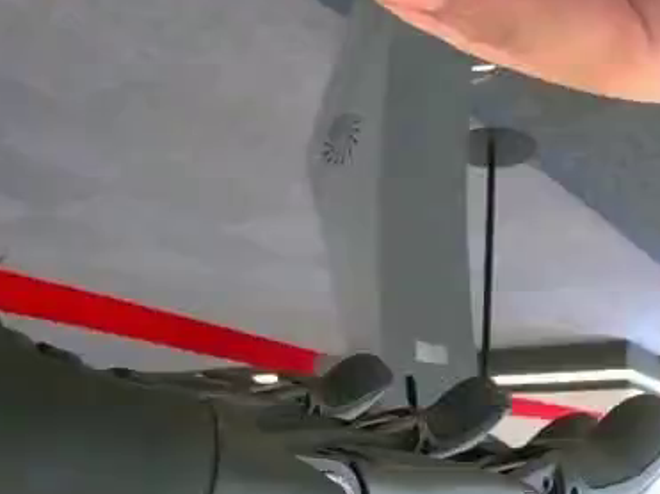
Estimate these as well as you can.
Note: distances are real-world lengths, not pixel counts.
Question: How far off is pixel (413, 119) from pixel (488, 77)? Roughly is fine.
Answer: 3 ft.

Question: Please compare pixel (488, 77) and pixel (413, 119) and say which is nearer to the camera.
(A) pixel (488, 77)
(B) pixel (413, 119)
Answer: (B) pixel (413, 119)

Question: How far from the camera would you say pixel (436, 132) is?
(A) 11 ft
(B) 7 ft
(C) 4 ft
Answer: (C) 4 ft

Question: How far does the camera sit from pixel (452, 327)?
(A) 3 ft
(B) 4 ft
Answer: (B) 4 ft

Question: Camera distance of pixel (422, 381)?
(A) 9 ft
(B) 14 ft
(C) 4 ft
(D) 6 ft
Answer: (C) 4 ft

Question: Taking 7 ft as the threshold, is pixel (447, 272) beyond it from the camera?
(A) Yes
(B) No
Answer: (B) No

